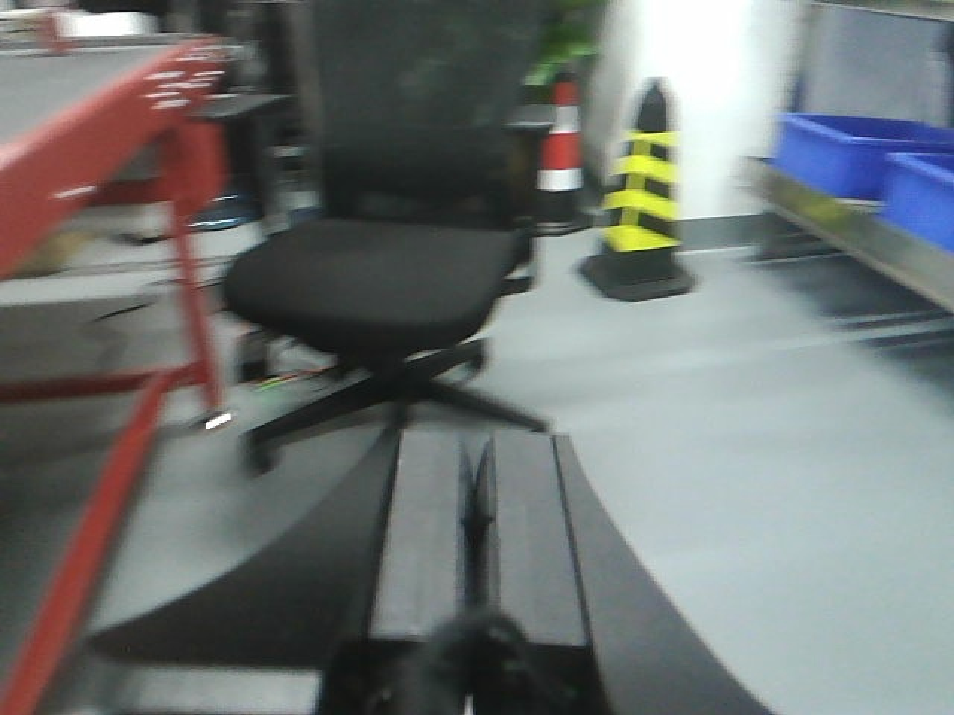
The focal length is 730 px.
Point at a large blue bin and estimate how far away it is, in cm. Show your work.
Position in the image: (918, 186)
Edges: (917, 155), (917, 234)
Apparent span = 234 - 155 = 79 px
Physical span ~ 18.3 cm
Distance from the camera = focal length * physical span / apparent span = 730 * 18.3 / 79 = 169.1 cm
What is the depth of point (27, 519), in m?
1.387
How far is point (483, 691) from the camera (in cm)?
7.6
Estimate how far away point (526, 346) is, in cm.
198.1
